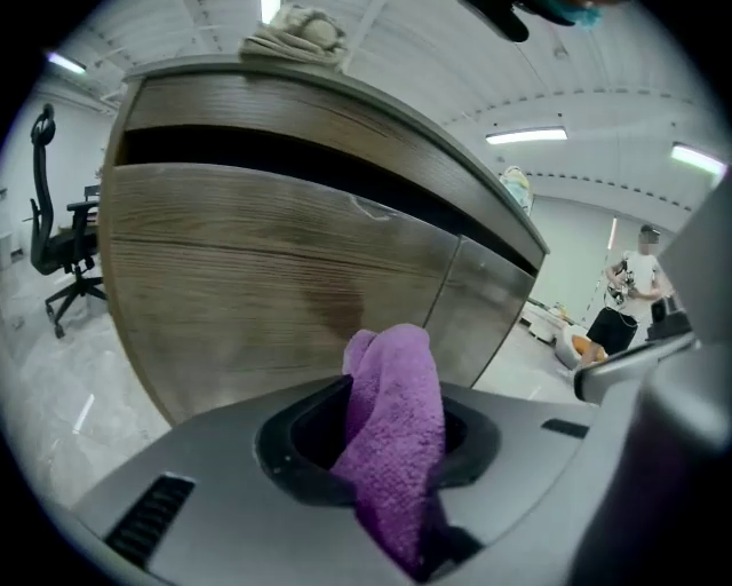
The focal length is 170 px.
what is distance of the cabinet doors at (275,275) to the camera
a) 13.5 cm b) 3.4 cm c) 6.8 cm d) 26.9 cm
a
Camera distance of the surface at (517,291)?
a) 20.0 cm b) 34.2 cm
b
Depth check: is the surface at (429,185) in front of the surface at (394,317) from the camera's point of view?
a) Yes b) No
a
which one is more distant the surface at (348,149) or the surface at (493,208)
a) the surface at (348,149) b) the surface at (493,208)
b
